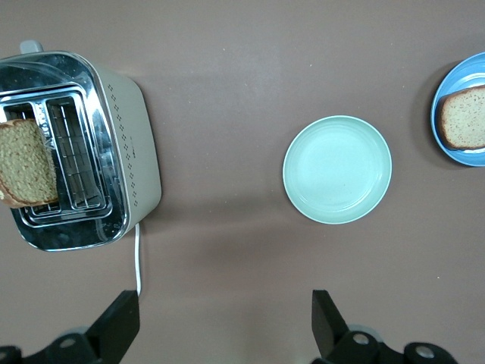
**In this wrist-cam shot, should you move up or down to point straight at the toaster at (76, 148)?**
Go up.

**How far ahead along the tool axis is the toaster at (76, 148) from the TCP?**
24.4 cm ahead.

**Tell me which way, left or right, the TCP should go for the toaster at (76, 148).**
Looks like left.

